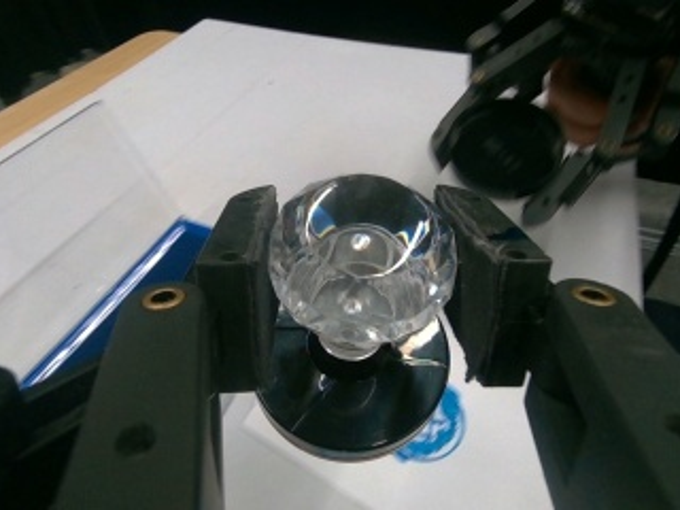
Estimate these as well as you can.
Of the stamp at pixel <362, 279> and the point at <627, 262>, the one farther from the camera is the point at <627, 262>.
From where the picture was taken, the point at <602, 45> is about 8.6 inches away.
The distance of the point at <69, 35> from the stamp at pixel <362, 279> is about 91.9 inches.
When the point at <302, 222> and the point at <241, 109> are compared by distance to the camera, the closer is the point at <302, 222>.
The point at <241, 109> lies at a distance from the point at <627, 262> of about 13.2 inches.
